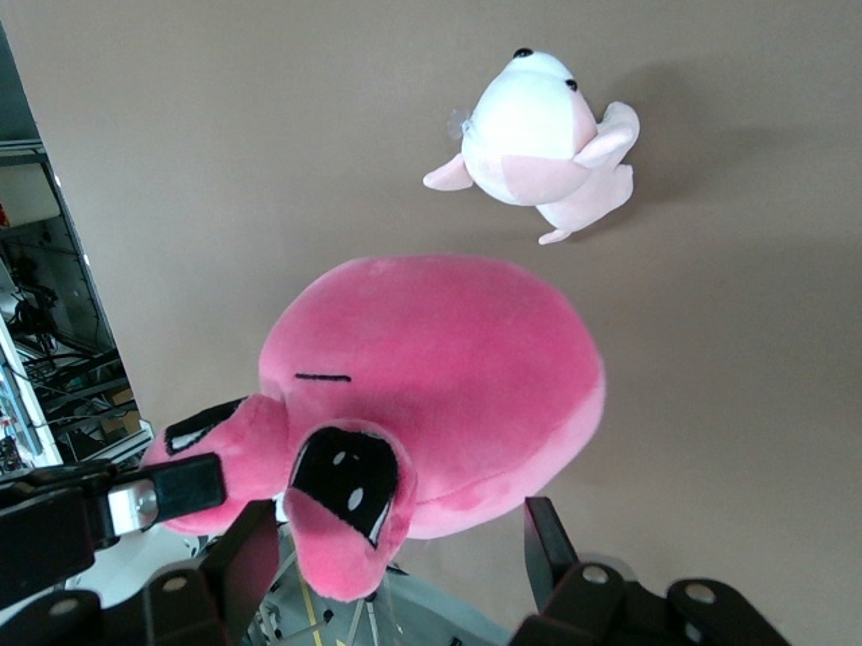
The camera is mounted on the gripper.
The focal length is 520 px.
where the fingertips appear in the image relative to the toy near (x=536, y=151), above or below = below
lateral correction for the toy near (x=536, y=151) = right
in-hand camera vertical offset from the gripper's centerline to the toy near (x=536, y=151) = up: 6 inches
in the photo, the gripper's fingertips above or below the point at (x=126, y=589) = above
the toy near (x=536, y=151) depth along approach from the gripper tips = 9 inches
